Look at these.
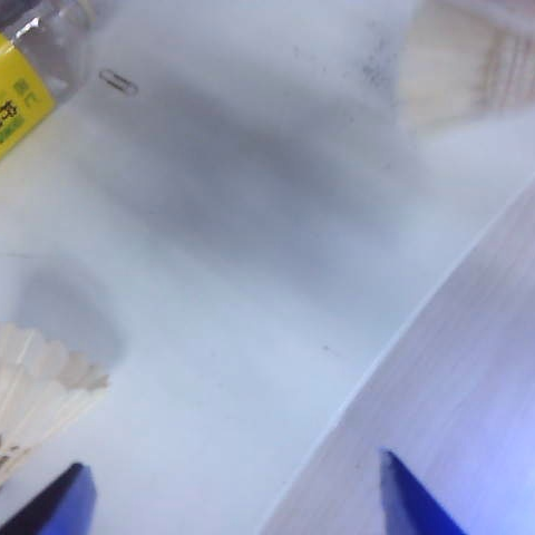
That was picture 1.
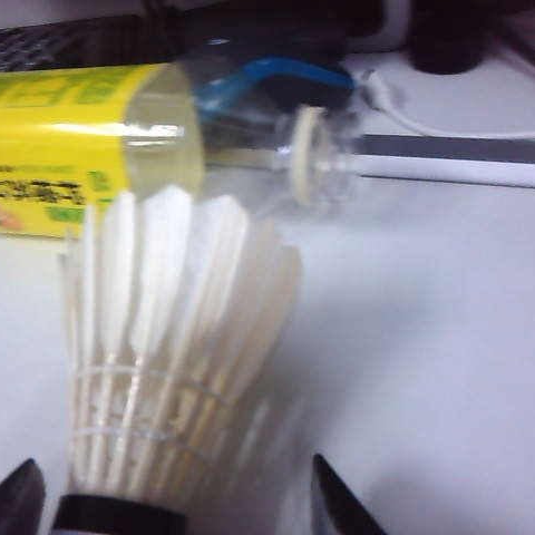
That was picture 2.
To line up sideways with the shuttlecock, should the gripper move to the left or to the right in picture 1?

right

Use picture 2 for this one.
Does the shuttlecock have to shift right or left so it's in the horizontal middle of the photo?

right

